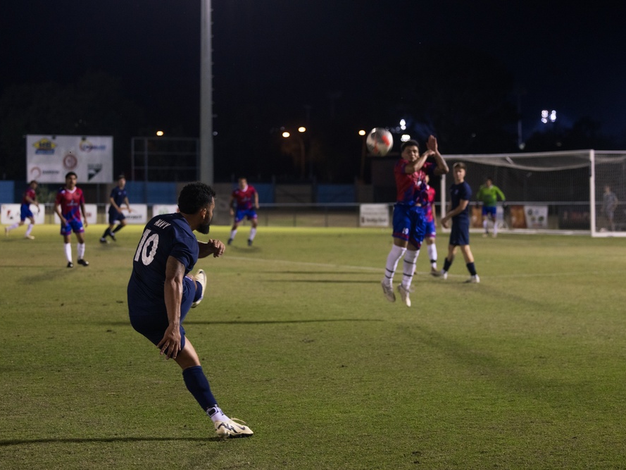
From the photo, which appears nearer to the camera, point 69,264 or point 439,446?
point 439,446

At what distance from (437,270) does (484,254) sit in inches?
242

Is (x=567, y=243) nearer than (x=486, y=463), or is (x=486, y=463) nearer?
(x=486, y=463)

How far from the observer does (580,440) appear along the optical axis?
552cm

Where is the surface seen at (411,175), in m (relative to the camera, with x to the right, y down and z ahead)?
(1.41, -0.85, 11.96)

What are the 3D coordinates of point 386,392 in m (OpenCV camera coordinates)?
(0.61, 1.29, 6.86)

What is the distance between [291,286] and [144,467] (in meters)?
10.1

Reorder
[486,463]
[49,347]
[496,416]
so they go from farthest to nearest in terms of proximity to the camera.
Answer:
[49,347] → [496,416] → [486,463]

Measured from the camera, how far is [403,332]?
32.7 ft

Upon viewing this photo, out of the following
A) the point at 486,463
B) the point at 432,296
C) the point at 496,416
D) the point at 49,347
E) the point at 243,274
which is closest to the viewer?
the point at 486,463

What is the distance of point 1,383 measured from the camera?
7.10m

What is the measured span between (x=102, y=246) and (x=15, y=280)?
1050 cm

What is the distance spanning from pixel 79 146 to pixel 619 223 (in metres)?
32.3

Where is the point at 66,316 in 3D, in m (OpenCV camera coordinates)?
(-3.31, 1.09, 11.24)

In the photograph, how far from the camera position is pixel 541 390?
693 cm

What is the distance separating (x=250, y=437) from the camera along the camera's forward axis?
5579 millimetres

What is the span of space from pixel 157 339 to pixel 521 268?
46.1 ft

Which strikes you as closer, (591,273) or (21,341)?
(21,341)

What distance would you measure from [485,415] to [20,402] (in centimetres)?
354

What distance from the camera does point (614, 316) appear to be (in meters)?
11.2

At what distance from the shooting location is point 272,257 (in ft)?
72.7

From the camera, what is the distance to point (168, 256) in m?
5.33

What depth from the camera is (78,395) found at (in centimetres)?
672
